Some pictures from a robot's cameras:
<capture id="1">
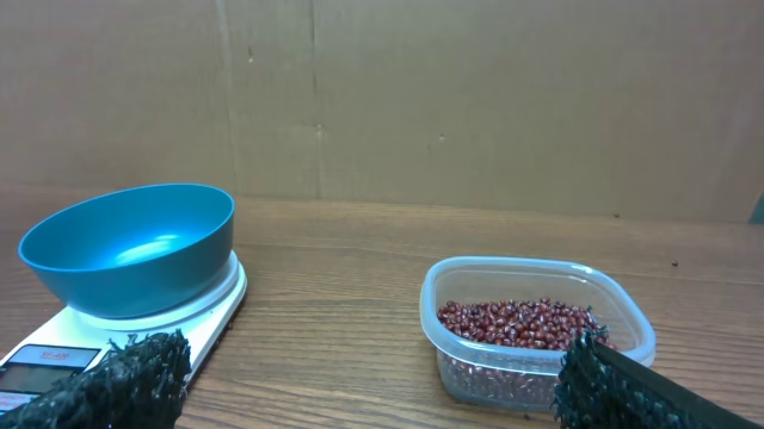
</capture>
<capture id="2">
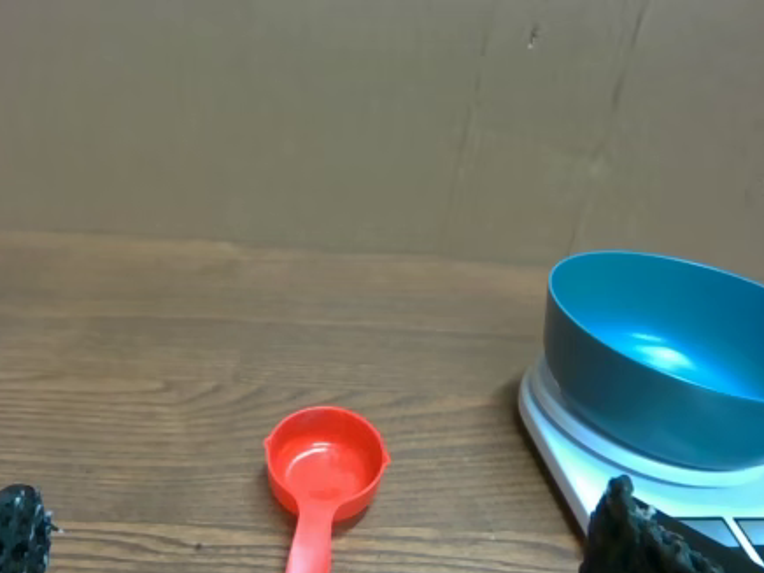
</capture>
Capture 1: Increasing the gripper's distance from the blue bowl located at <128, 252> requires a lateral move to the right.
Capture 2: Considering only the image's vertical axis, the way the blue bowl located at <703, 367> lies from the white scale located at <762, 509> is up.
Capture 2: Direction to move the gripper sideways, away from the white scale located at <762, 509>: left.
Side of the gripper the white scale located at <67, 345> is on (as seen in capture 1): left
